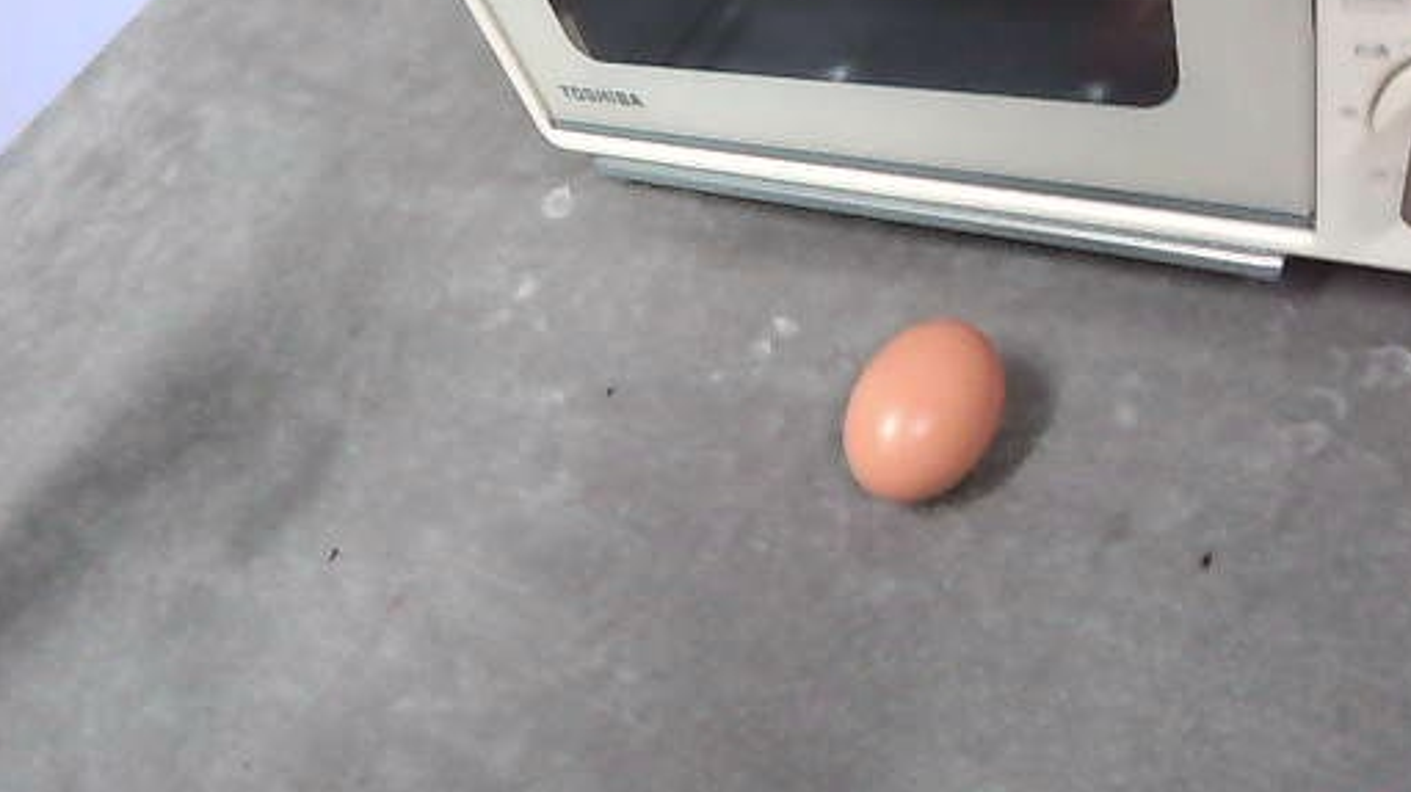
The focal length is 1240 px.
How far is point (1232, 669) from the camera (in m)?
0.314
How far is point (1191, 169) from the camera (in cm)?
34.0
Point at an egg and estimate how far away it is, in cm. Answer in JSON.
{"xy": [923, 412], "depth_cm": 35.1}
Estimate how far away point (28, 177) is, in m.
0.751
